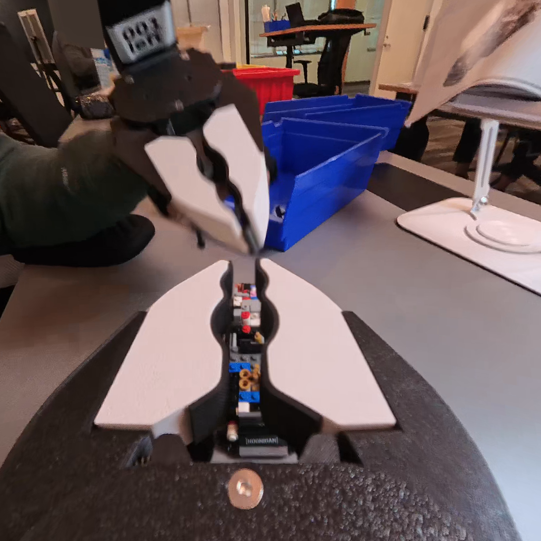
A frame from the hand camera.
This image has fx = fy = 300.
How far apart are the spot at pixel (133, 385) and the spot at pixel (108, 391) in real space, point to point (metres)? roughly 0.005 metres
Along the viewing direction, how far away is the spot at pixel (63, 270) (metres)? roughly 0.356 metres
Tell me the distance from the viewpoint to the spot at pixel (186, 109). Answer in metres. roughly 0.186 metres
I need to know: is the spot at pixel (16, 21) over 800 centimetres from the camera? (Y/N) N
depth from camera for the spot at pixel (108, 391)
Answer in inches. roughly 2.6 inches
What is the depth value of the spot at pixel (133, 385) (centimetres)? roughly 6.8 centimetres
